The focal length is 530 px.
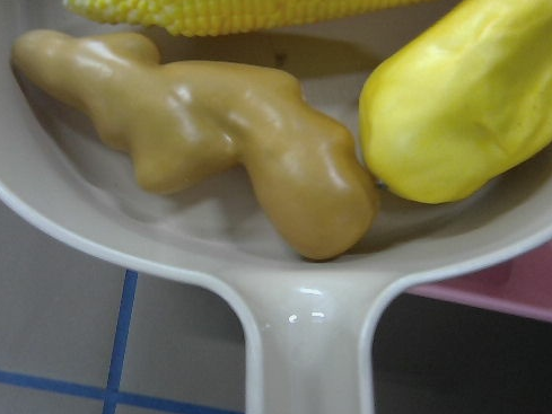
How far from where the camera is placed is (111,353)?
0.41m

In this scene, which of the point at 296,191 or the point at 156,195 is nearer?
the point at 296,191

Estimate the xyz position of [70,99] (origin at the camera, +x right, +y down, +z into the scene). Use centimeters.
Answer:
(-7.0, -3.7, 17.8)

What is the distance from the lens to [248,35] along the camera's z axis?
0.19m

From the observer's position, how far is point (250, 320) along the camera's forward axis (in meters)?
0.13

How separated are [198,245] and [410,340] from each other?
285 millimetres

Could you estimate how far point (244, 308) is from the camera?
0.435ft

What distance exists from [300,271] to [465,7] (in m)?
0.09

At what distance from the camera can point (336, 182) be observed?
159 mm

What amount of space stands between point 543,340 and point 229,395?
0.25 metres

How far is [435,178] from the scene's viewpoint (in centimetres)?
16.6

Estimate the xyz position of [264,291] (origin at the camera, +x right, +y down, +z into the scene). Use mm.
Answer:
(-3, 22, 139)

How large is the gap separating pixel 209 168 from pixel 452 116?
0.252 ft

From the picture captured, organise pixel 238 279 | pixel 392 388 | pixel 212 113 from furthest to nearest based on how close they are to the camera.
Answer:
pixel 392 388
pixel 212 113
pixel 238 279

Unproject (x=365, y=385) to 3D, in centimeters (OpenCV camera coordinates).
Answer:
(2.1, 4.2, 12.3)

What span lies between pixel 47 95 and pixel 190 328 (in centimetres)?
26.7

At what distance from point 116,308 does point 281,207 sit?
0.29 m

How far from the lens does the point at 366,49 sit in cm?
19.4

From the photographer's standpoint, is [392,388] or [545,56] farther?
[392,388]

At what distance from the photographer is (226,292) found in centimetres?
13.4

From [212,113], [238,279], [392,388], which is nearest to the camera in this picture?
[238,279]

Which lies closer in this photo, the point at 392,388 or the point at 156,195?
the point at 156,195

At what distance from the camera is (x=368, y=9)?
17.7cm
